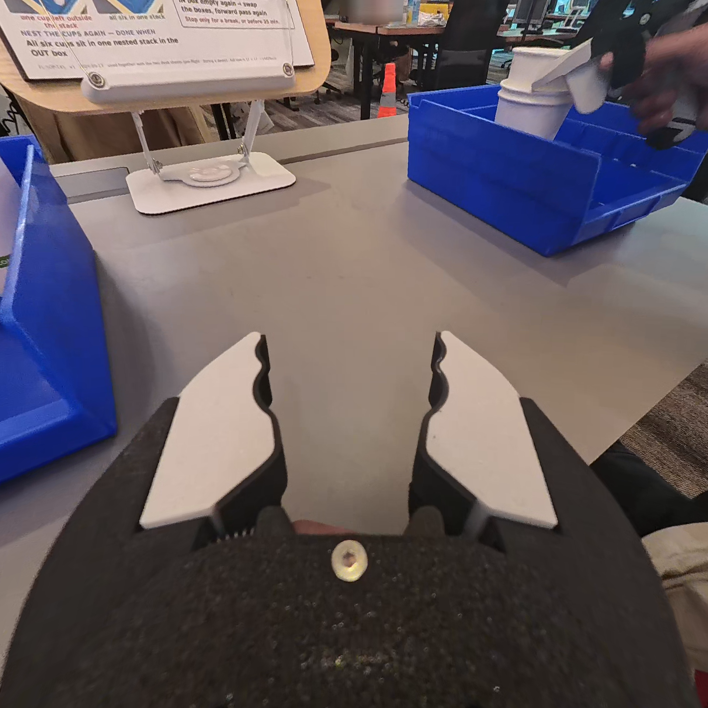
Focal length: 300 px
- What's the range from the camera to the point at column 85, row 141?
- approx. 46.9in
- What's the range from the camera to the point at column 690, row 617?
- approx. 7.9in
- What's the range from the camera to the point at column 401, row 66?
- approx. 143.9in
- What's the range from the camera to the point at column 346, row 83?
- approx. 169.8in
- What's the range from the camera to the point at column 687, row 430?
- approx. 39.4in
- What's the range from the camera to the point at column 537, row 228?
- approx. 12.8in
